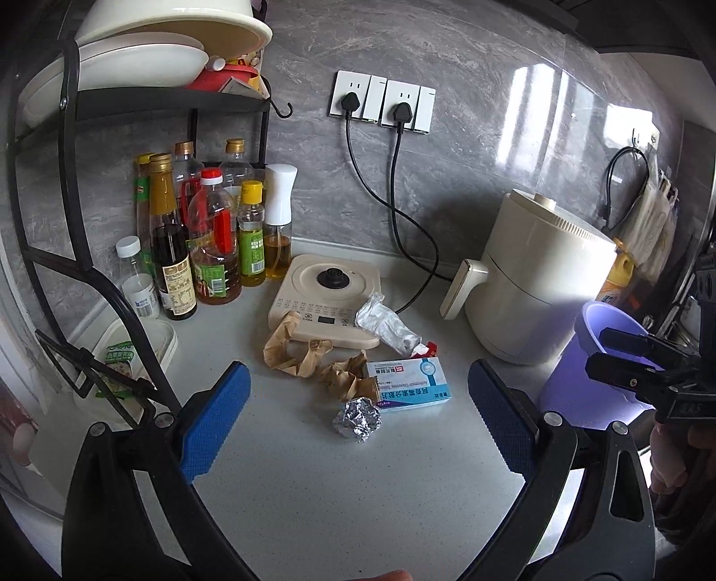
1. From this vantage point, how far off is point (421, 191)?
A) 0.800 m B) 0.491 m
B
2. From this vantage point, how far off is point (377, 320)?
A) 0.398 m B) 0.659 m
A
3. From this vantage point, how far off is point (521, 126)?
A) 0.397 m B) 0.733 m
A
4. From this vantage point, how far off is point (277, 150)?
A) 0.451 m B) 1.418 m C) 0.255 m D) 0.800 m
A
5. From this vantage point, how far off is point (515, 263)?
A) 0.360 m B) 0.240 m
A
